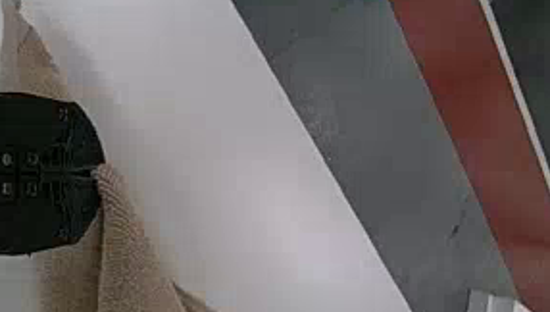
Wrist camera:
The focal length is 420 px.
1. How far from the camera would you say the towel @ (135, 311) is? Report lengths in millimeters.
roughly 295 mm
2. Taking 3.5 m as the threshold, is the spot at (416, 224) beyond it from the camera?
no
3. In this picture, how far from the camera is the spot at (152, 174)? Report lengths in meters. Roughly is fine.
roughly 0.34 m
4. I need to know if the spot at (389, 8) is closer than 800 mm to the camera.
no
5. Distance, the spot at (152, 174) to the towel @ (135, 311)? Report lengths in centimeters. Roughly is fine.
roughly 11 cm
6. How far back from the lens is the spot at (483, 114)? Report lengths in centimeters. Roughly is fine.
roughly 247 cm
